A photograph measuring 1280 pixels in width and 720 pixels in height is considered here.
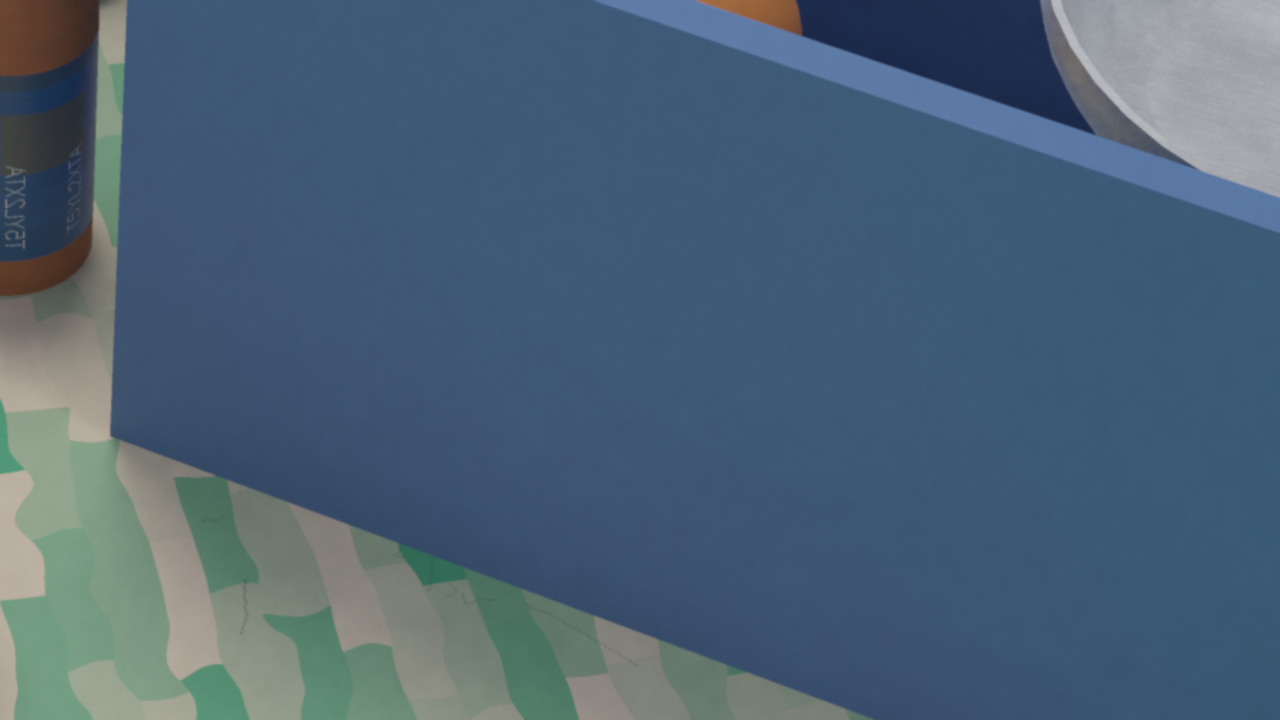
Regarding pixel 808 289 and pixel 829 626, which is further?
pixel 829 626

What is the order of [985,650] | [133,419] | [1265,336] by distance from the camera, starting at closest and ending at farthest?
1. [1265,336]
2. [985,650]
3. [133,419]

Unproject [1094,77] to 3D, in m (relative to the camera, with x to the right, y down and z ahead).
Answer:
(0.126, -0.079, 0.887)

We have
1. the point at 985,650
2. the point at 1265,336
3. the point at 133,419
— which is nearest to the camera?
the point at 1265,336

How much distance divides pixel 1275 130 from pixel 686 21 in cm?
23.3

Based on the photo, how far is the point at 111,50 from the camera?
110.8cm

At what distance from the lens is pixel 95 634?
92.0 cm

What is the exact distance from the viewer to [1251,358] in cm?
80.6

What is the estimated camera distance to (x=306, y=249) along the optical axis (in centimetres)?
89.7

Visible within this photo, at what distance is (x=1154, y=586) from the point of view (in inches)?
34.11

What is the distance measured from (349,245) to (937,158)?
7.12 inches

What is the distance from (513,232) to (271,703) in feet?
0.52

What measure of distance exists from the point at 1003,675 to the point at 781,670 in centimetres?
6.9

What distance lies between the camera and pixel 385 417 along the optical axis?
92.9 centimetres

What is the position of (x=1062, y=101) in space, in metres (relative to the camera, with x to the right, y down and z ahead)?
(0.150, -0.092, 1.132)

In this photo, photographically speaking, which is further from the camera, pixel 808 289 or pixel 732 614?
pixel 732 614

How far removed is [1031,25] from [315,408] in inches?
12.65

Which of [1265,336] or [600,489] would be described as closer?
[1265,336]

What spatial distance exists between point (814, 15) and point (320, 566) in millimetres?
312

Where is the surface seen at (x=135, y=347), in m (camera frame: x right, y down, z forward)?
(-0.150, -0.004, 0.947)

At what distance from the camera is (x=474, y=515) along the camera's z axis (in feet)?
3.09

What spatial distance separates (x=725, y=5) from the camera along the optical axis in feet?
3.19

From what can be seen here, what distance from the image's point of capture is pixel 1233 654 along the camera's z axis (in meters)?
0.87
